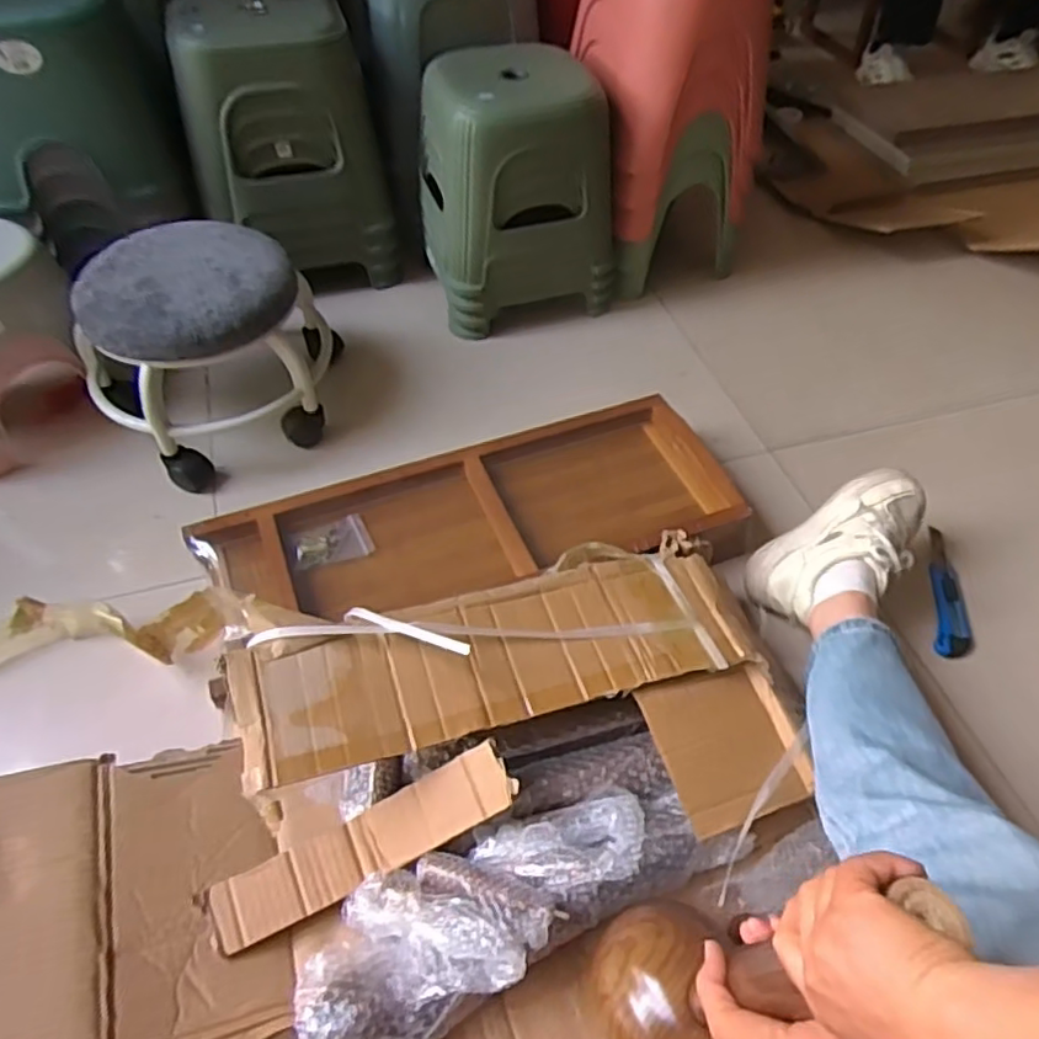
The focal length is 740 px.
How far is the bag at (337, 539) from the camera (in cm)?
91.0
